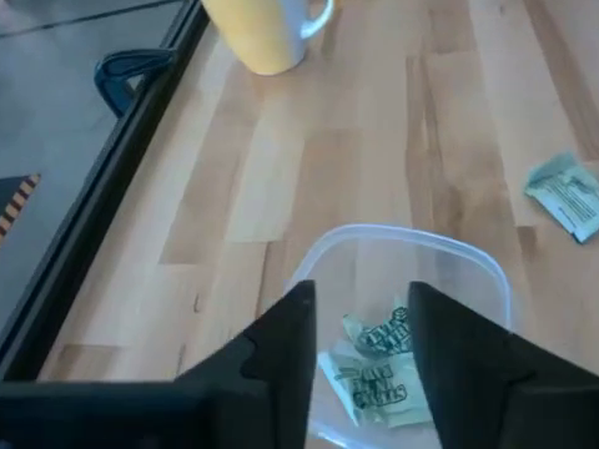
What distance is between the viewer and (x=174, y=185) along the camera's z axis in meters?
0.310

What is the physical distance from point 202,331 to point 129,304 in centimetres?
5.8

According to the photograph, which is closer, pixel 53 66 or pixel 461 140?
pixel 461 140

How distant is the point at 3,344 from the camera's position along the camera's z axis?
239mm

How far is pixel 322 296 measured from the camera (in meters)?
0.221

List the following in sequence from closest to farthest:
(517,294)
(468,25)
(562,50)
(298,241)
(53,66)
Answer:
1. (517,294)
2. (298,241)
3. (562,50)
4. (468,25)
5. (53,66)

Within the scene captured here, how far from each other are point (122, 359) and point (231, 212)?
10.9 cm

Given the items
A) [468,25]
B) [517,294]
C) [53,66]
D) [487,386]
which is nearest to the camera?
[487,386]

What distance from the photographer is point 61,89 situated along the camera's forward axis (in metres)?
2.470

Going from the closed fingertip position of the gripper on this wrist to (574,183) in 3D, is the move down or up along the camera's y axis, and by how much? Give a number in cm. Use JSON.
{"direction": "up", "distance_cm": 4.2}

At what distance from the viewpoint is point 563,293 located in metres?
0.185

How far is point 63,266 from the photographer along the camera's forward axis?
0.874 feet

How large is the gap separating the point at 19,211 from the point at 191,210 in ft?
6.350

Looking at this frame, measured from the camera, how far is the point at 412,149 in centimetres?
26.7

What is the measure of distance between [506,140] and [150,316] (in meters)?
0.245

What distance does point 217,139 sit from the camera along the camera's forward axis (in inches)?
12.92

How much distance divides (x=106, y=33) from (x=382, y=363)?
3.201 metres

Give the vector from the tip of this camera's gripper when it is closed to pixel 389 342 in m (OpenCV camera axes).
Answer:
(0.024, 0.033, 0.072)

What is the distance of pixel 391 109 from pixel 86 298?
0.803ft

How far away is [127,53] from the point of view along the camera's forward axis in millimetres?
381

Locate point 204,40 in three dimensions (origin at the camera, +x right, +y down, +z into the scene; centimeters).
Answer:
(-10.0, -19.4, 43.3)

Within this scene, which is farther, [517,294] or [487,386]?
[517,294]

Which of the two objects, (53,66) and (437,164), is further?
(53,66)

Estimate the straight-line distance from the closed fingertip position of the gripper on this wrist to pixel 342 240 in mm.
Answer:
132

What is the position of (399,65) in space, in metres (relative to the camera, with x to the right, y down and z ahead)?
(0.082, -0.129, 0.322)

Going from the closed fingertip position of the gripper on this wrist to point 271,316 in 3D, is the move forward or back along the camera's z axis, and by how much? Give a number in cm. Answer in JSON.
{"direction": "back", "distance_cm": 2.6}

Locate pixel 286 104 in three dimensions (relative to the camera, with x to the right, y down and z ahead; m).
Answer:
(-0.010, -0.098, 0.332)
